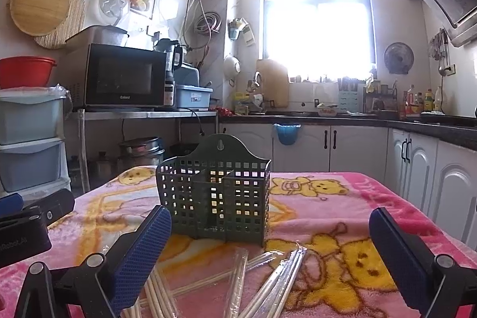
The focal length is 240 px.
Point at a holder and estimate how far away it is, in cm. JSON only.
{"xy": [215, 198], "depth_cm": 34.9}
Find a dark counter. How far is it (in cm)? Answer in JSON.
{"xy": [471, 135], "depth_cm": 47.9}
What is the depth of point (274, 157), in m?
1.751
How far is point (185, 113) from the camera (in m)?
1.399
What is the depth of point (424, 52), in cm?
183.6
